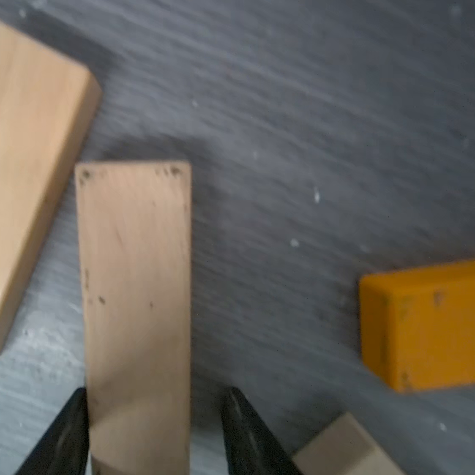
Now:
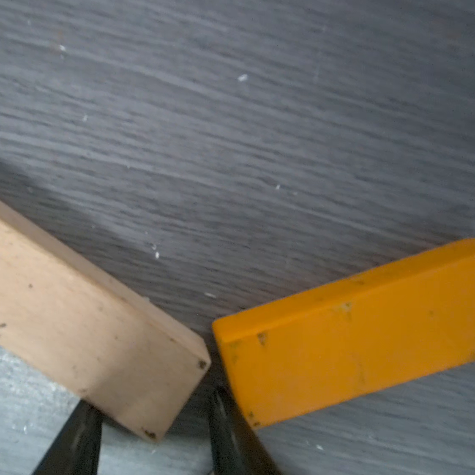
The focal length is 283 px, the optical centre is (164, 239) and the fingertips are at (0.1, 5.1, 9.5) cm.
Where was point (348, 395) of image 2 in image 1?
out of view
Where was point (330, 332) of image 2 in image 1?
out of view
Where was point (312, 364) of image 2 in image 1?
out of view
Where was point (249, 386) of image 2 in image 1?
[410, 346]
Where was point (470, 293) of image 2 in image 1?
out of view
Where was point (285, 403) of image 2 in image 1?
[442, 370]
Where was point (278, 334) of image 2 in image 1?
[455, 296]
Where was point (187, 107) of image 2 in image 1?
[386, 36]
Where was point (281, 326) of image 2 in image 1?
[461, 288]
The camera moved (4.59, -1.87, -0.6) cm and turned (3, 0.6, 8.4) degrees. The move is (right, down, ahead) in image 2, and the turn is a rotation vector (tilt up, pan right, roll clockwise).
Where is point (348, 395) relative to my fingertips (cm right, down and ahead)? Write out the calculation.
In image 1: out of view, so can't triangulate
Depth by eye ≈ 8.2 cm
Right of the camera ≈ 5.4 cm
Down from the camera ≈ 4.2 cm
From the fingertips = (right, down, depth) - fingertips = (5.4, 4.2, 8.2) - (0.1, 5.1, 9.5) = (5.3, -0.9, -1.3) cm
Would closing now pinch that exact spot? no
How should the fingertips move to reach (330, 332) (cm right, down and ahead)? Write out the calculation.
In image 1: out of view, so can't triangulate
Depth by eye ≈ 8.1 cm
Right of the camera ≈ 4.8 cm
Down from the camera ≈ 2.5 cm
From the fingertips = (right, down, depth) - fingertips = (4.8, 2.5, 8.1) - (0.1, 5.1, 9.5) = (4.7, -2.6, -1.4) cm
Would closing now pinch that exact spot? no
